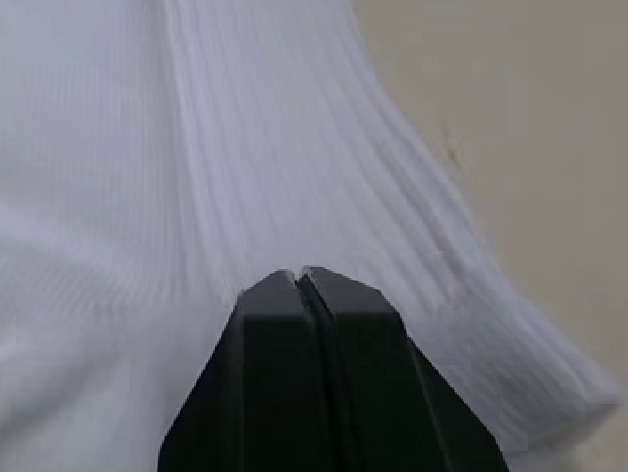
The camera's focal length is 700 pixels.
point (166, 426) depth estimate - 77 mm
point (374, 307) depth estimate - 77 mm
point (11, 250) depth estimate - 95 mm
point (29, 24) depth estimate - 120 mm
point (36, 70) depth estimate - 115 mm
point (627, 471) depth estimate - 100 mm
